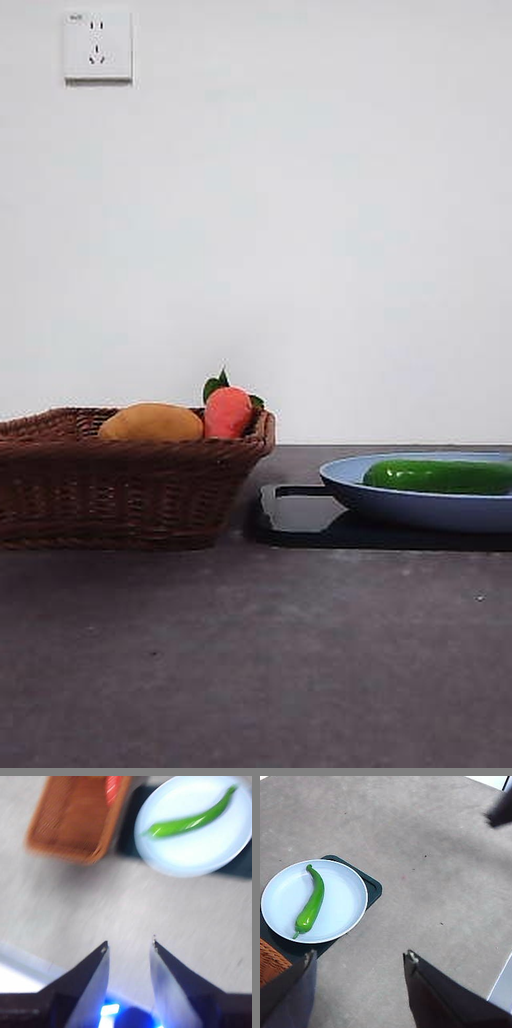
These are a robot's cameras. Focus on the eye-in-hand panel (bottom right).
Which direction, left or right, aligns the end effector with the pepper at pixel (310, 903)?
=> left
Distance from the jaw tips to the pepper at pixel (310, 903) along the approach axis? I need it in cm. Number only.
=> 41.6
